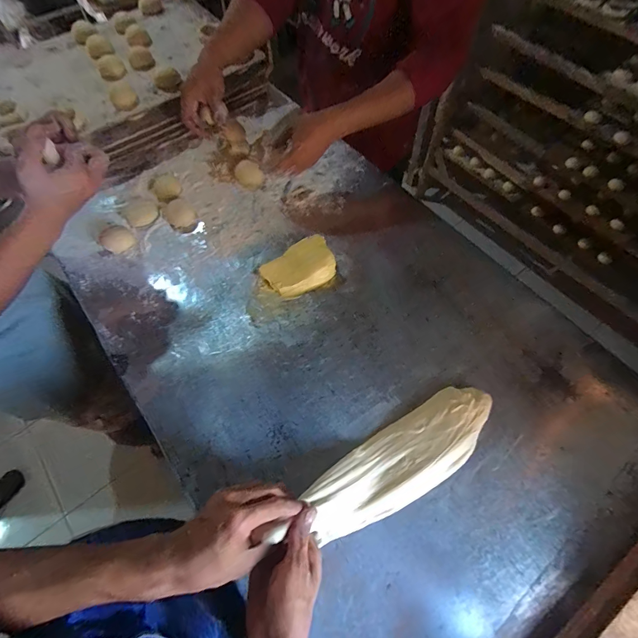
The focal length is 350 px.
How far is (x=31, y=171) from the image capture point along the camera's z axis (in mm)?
502

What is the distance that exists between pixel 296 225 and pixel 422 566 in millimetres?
582

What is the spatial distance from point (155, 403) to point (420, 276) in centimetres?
48.4

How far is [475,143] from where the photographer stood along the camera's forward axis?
1.740 metres

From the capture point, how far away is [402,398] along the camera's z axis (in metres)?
0.528

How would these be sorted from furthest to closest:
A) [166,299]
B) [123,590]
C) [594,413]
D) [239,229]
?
[239,229] → [166,299] → [594,413] → [123,590]

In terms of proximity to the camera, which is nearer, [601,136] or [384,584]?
[384,584]

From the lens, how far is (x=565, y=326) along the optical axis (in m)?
0.608

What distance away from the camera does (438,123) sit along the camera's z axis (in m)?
1.717

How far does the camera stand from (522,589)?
0.423 metres

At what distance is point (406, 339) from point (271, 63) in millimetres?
792

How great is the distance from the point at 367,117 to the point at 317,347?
0.456m

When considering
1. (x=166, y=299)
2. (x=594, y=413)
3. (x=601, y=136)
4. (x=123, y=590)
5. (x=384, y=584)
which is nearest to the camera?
(x=123, y=590)

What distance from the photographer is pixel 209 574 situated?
0.331 metres

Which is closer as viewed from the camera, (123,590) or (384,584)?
(123,590)

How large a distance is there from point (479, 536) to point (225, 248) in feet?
1.969

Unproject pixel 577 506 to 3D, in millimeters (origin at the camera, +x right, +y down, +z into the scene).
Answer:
(340, 246, 466)

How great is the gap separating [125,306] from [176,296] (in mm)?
90

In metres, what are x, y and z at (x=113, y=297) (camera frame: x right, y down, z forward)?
(-0.366, -0.038, 0.632)

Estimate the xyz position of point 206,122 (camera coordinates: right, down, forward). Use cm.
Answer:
(-24.5, -42.9, 77.2)

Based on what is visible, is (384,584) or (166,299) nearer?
(384,584)

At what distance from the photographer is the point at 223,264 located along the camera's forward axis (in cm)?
65.6

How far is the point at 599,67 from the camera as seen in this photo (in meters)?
1.194
